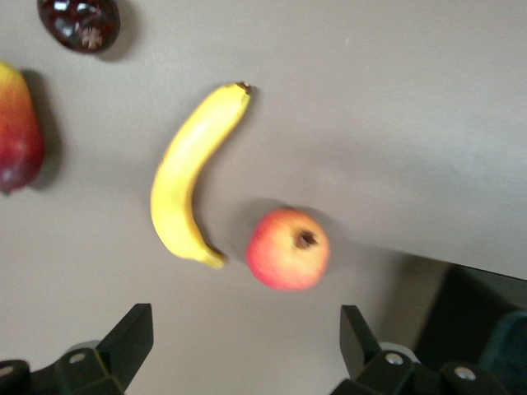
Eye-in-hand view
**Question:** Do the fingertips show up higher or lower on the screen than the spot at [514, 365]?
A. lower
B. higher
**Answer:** B. higher

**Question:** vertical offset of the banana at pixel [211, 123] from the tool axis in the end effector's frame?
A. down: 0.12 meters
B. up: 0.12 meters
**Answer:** B. up: 0.12 meters

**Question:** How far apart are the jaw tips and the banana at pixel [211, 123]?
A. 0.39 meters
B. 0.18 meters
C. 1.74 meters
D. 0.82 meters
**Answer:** B. 0.18 meters

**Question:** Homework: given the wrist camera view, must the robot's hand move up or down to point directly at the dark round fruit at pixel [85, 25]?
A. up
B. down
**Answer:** A. up

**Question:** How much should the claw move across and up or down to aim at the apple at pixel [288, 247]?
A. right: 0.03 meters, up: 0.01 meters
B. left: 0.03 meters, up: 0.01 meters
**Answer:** A. right: 0.03 meters, up: 0.01 meters

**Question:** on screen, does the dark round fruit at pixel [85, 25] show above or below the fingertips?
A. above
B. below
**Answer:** A. above

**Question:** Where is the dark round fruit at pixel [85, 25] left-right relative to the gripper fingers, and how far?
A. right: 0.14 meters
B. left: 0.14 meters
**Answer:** B. left: 0.14 meters

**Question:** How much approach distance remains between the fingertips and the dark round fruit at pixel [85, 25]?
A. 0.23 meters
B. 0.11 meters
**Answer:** B. 0.11 meters

